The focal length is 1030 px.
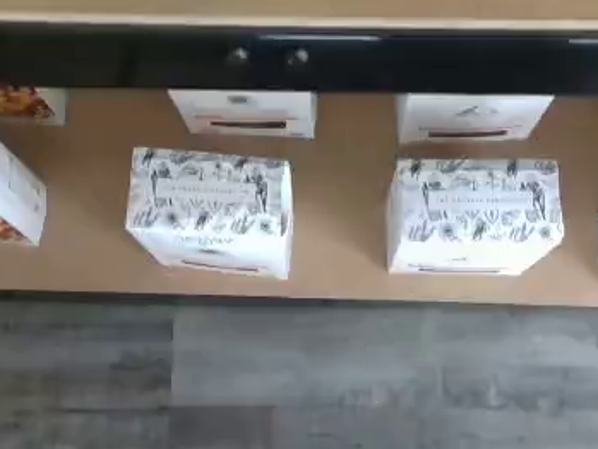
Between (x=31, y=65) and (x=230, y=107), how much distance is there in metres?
0.540

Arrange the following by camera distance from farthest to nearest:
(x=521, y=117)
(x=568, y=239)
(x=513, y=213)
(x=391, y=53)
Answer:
(x=568, y=239) → (x=521, y=117) → (x=513, y=213) → (x=391, y=53)

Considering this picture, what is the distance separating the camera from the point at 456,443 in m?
0.998

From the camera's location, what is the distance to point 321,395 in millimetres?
1011

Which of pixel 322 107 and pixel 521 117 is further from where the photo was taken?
pixel 322 107

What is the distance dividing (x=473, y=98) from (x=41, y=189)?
1.340ft

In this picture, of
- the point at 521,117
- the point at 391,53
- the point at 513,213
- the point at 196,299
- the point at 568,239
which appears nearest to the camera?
the point at 391,53

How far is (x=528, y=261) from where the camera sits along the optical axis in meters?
0.869

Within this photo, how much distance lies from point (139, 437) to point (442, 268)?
13.48 inches

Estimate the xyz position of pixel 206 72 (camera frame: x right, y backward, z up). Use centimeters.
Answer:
(-3.3, -36.4, 5.4)

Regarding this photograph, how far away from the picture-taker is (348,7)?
1.053ft

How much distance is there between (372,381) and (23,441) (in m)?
0.345

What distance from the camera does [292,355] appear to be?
1020 mm

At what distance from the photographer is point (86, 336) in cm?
102.9

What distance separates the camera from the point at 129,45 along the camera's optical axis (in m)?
0.343

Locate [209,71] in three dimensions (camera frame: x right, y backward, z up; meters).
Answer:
(-0.031, -0.362, 0.054)

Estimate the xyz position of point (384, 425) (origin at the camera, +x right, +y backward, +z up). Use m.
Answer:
(0.083, -1.004, -0.194)

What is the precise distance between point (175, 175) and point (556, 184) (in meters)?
0.291

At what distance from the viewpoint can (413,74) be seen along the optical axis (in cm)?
36.1

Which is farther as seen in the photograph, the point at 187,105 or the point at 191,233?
the point at 187,105

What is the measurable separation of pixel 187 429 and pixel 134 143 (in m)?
0.283

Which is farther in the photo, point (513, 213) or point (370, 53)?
point (513, 213)

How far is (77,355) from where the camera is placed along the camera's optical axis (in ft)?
3.364
